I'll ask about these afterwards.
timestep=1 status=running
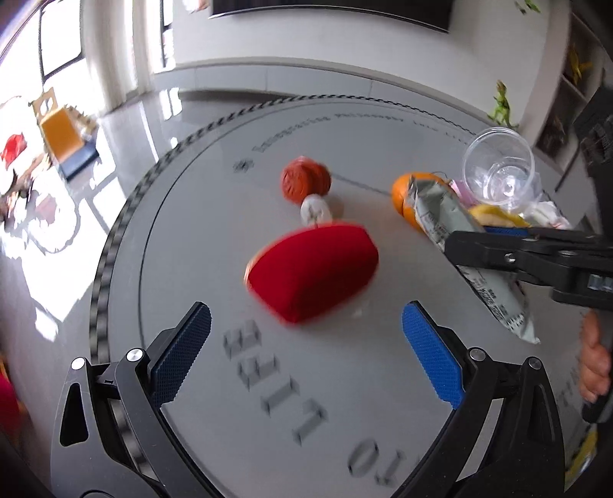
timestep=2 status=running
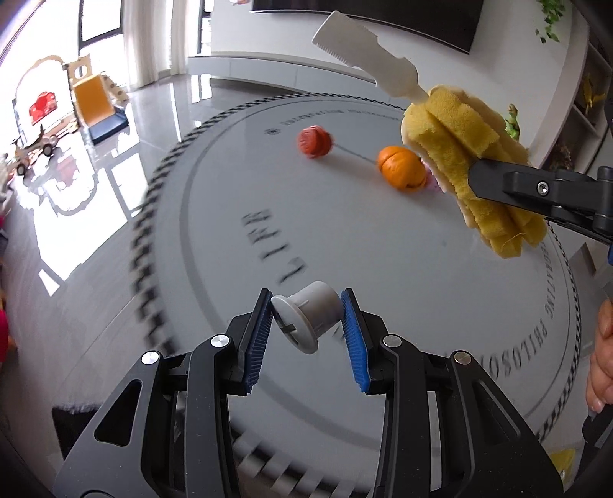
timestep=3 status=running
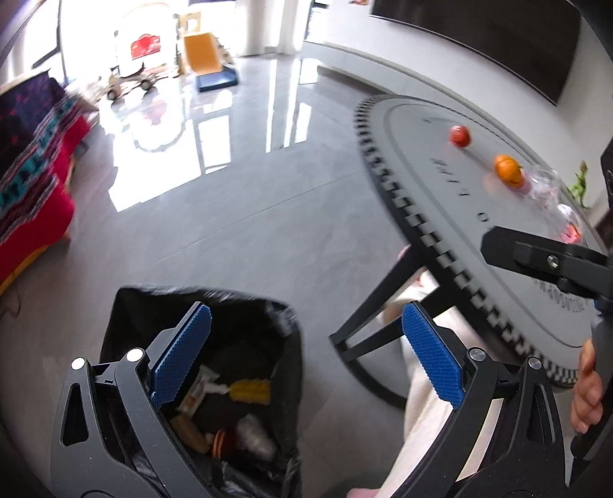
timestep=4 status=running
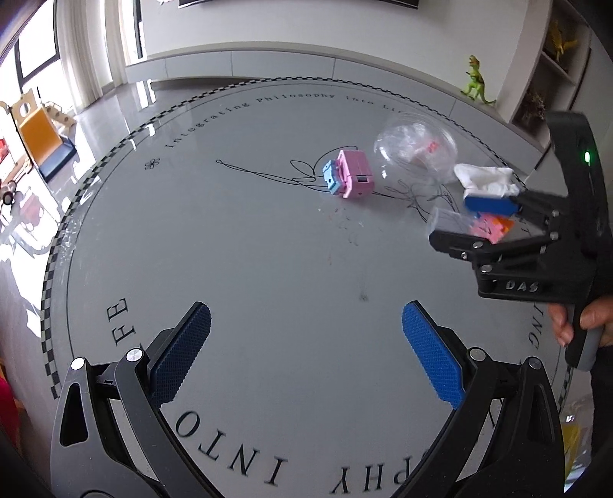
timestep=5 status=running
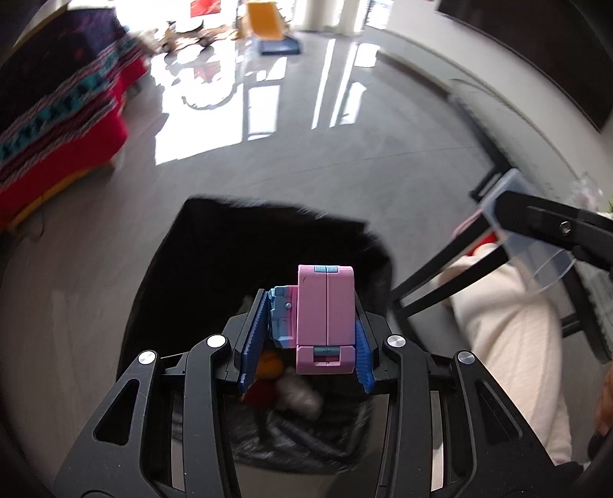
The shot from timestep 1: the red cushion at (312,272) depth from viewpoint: 13.3 cm
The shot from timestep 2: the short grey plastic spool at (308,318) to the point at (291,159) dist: 23.0 cm
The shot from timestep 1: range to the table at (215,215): 19.6 cm
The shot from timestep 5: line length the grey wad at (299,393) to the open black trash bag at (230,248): 27.1 cm
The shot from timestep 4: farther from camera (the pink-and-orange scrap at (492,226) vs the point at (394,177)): the point at (394,177)
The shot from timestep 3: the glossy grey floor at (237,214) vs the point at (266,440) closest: the point at (266,440)
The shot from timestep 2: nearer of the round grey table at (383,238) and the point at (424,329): the point at (424,329)
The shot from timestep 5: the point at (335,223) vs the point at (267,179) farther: the point at (267,179)
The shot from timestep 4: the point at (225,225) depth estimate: 19.0 cm
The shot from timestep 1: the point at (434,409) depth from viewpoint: 10.8 cm
